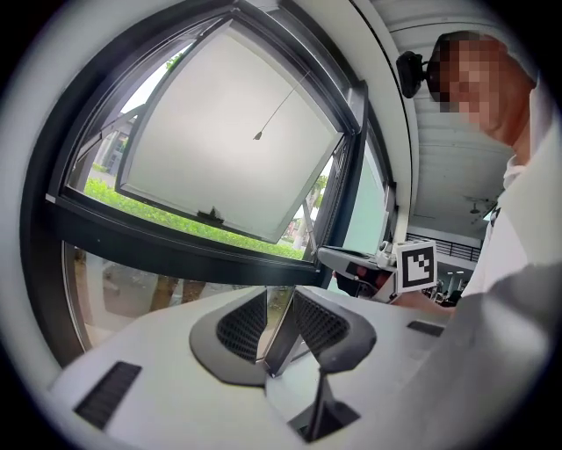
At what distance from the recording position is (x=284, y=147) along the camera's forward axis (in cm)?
58.7

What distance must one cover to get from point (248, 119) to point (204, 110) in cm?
17.7

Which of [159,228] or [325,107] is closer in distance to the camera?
[159,228]

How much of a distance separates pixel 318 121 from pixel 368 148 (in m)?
0.792

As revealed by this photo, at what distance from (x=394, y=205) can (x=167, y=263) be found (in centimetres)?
276.3

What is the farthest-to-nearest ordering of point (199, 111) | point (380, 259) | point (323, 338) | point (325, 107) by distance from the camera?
point (325, 107) → point (199, 111) → point (380, 259) → point (323, 338)

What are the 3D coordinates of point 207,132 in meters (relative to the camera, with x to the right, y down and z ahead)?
(-0.270, -0.348, 0.409)

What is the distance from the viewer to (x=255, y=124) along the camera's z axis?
47.6 cm

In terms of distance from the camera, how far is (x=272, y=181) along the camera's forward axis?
25.29 inches

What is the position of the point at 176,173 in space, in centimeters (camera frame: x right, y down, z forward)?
(-39.4, -19.4, 42.1)

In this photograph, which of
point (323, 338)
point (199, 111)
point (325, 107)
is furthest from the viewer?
point (325, 107)

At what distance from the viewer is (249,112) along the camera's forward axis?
0.443m

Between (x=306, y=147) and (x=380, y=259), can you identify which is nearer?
(x=380, y=259)

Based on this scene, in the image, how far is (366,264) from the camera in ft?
0.577

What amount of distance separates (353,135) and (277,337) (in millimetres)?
1187

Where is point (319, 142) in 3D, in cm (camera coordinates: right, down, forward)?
(22.5, -45.3, 65.8)

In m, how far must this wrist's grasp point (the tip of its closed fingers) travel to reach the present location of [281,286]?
0.364

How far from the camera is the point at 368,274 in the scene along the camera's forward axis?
175mm

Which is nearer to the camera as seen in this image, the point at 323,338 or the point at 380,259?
the point at 323,338

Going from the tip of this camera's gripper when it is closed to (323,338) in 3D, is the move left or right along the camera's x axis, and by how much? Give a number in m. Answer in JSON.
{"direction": "right", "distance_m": 0.020}

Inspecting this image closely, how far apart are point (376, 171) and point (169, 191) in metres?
1.777

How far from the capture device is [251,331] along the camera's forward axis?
0.077 meters

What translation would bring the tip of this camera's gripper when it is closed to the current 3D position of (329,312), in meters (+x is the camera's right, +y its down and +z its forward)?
(0.020, -0.004, -0.047)

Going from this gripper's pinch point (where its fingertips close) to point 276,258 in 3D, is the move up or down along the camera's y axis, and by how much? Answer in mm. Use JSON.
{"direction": "down", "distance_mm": 54}

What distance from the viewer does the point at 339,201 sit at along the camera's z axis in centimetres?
57.1

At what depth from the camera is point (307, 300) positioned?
0.269 feet

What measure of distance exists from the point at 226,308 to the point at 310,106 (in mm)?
808
